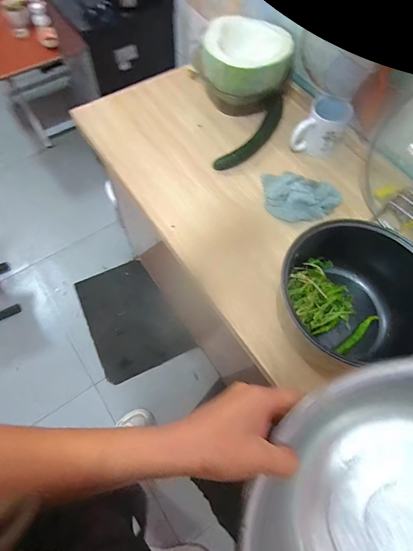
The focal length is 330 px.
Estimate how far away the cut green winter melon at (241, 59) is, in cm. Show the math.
Opposite edges: (240, 15), (240, 115)
Actual span ≈ 23.4 cm
Span in pixels = 115 - 15 = 100 px
Depth = focal length · actual span / span in pixels = 330 · 23.4 / 100 = 77.2 cm
